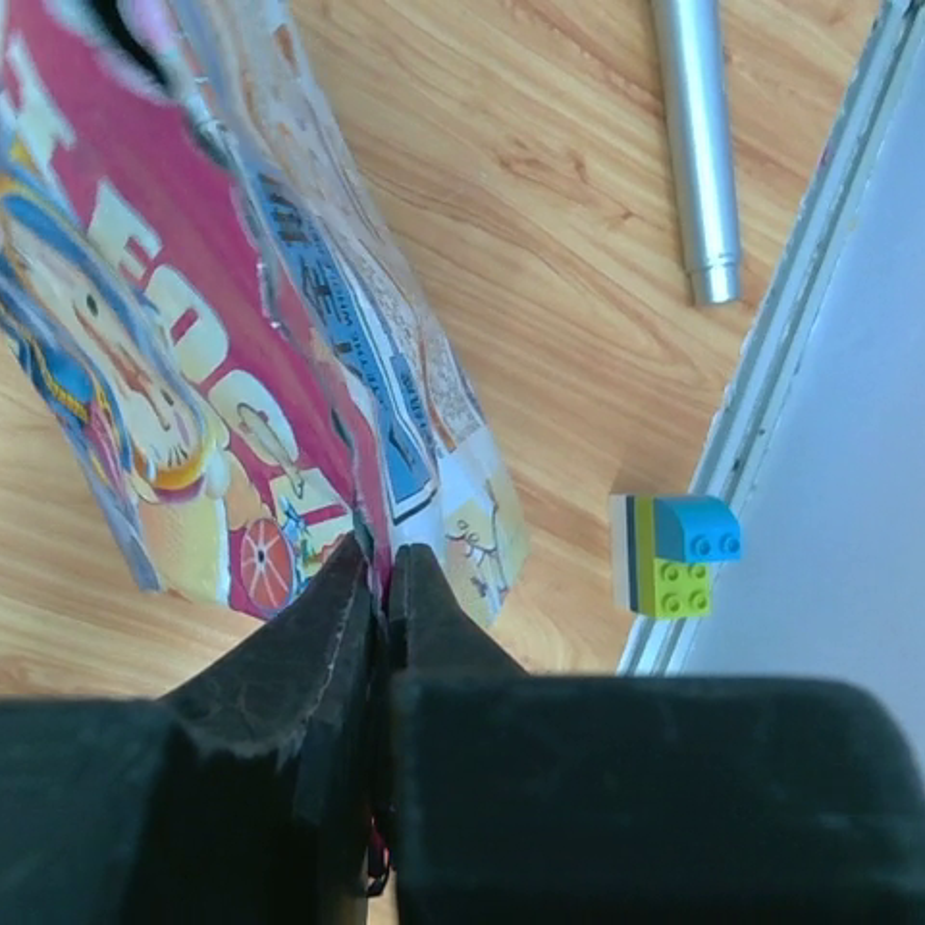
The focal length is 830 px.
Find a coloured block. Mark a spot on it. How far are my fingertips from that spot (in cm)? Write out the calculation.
Where the fingertips would meet: pixel (390, 558), depth ≈ 14.9 cm
Coloured block: pixel (694, 525), depth ≈ 40.1 cm
Forward = object depth - fingertip depth = 40.1 - 14.9 = 25.2 cm
Right of the fingertips ≈ 13.7 cm
Down from the fingertips ≈ 1.5 cm
Straight-line distance = √(forward² + right² + down²) = √(25.2² + 13.7² + 1.5²) = 28.7 cm
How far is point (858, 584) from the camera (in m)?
0.431
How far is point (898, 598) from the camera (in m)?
0.405
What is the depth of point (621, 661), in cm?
47.1
